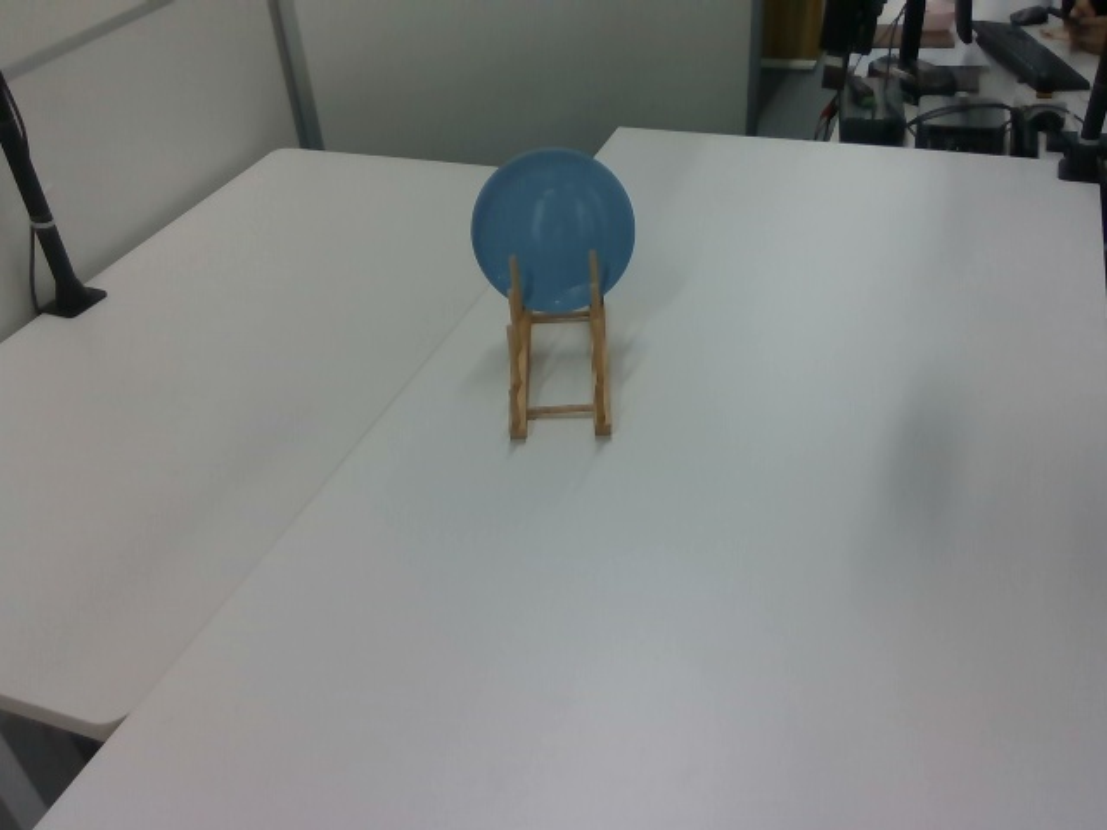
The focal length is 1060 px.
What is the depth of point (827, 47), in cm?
97.9
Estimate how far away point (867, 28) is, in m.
1.067
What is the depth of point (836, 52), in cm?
98.0
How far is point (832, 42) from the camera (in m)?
0.976
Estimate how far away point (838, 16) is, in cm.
96.0
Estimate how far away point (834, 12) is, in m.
0.961
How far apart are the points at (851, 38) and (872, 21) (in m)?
0.096
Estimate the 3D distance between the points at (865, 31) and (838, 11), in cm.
11.8
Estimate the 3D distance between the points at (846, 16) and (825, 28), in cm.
2.1
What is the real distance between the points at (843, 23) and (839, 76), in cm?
6.2
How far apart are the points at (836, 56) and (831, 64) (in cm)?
1.0
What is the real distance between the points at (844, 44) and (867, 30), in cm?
12.1
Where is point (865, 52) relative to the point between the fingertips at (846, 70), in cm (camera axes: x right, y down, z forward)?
2.6, -2.6, 2.5
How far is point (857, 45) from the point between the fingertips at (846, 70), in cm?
4.5
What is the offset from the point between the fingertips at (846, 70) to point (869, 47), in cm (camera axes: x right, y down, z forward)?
2.9, -2.9, 2.0
